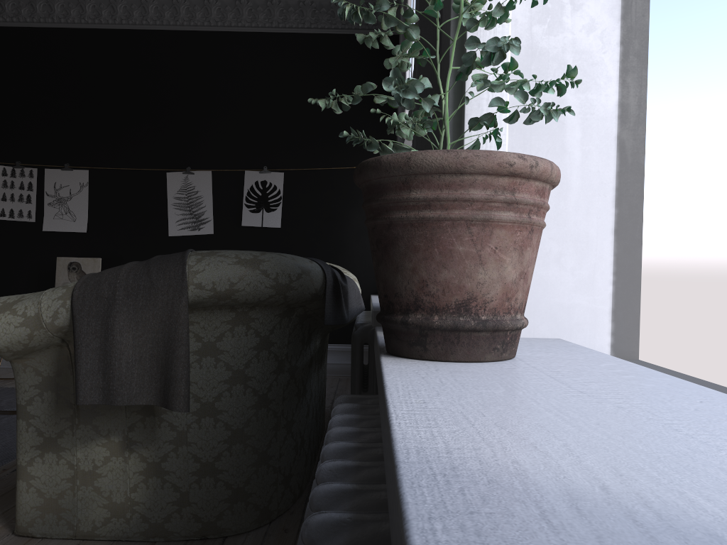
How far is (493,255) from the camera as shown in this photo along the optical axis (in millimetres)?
1022

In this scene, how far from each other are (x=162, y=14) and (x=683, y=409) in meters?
6.83

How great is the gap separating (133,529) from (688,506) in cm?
243

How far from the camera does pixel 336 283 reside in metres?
2.65

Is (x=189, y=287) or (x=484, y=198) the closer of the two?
(x=484, y=198)

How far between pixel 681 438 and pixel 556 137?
107cm

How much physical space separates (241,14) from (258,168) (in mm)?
1561

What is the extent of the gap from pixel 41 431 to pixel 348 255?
4308 mm

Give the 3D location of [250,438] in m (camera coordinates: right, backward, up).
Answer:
(-0.45, -2.53, -0.62)

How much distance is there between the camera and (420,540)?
1.12ft

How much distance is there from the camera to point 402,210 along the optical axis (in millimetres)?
1039

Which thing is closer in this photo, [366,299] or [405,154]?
[405,154]

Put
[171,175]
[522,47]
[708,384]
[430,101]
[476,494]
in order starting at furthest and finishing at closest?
1. [171,175]
2. [522,47]
3. [708,384]
4. [430,101]
5. [476,494]

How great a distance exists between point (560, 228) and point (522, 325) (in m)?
0.52

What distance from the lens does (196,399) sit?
2.43m

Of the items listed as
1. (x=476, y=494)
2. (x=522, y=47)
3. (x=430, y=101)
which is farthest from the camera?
(x=522, y=47)

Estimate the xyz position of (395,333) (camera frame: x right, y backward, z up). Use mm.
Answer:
(56, -1098, -84)

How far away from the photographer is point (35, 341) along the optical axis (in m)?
2.24

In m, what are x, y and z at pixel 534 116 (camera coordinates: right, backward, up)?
(0.29, -1.09, 0.29)

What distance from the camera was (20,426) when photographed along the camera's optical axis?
7.96 ft

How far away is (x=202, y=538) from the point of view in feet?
8.08

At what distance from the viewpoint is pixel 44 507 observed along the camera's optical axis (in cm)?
243
